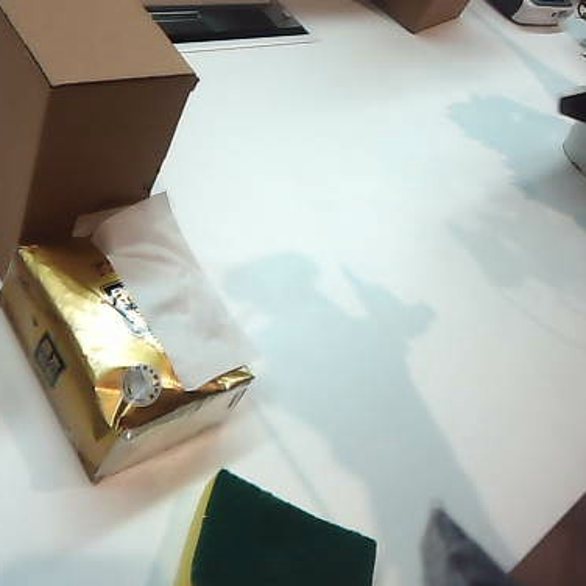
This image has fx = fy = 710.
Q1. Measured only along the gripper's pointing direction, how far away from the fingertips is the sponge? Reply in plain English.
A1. 188 mm.

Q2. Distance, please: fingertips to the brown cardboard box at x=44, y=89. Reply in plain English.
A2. The fingertips are 295 mm from the brown cardboard box at x=44, y=89.

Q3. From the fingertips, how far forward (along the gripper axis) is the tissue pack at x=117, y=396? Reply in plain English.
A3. It's 231 mm.

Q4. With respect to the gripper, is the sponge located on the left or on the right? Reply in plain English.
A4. Looks like right.

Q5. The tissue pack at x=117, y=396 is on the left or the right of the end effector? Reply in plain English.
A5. Left, that's it.

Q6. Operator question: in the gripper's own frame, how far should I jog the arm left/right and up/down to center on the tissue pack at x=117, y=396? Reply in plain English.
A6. The alignment correction needed for the tissue pack at x=117, y=396 in the gripper's own frame is 46 mm to the left and 174 mm down.

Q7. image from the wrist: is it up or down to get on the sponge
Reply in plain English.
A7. Down from the camera's view.

